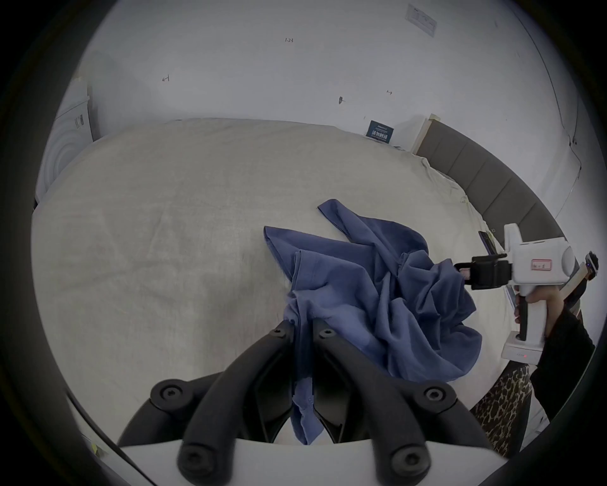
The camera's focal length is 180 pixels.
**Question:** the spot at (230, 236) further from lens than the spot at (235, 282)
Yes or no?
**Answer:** yes

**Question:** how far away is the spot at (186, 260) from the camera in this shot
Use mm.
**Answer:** 200 mm

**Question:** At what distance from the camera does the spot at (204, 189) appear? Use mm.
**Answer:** 290 mm

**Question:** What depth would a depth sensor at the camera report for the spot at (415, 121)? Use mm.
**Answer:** 843 mm

